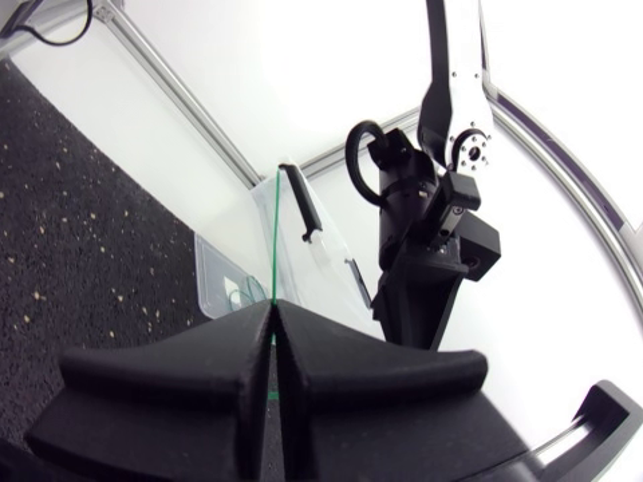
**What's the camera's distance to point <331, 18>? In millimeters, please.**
Looks like 565mm.

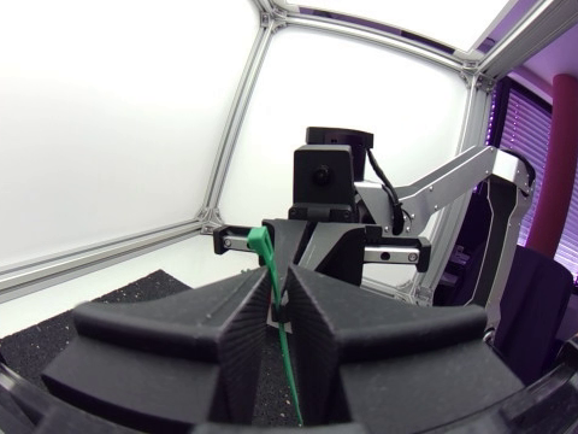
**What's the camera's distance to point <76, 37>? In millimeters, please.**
Looks like 250mm.

